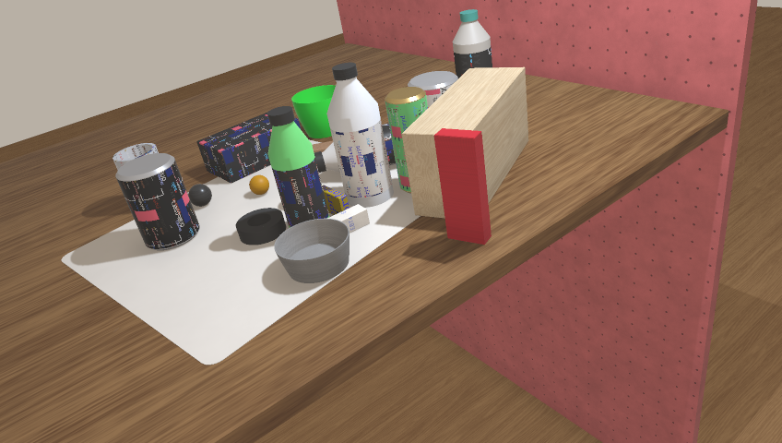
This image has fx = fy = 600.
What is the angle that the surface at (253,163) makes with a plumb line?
Around 0°.
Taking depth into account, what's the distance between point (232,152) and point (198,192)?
Around 4 in.
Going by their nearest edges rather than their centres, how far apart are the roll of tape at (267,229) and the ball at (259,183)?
Around 3 in.
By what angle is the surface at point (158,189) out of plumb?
Around 0°.
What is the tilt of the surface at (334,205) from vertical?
Around 0°.
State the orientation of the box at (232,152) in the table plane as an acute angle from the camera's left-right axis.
Around 42°.
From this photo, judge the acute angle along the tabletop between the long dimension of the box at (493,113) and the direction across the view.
Around 64°.
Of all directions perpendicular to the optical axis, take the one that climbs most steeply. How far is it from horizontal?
Around 60°.
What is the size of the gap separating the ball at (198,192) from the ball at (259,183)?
Around 2 in.
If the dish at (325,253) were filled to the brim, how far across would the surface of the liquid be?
Around 3 in.
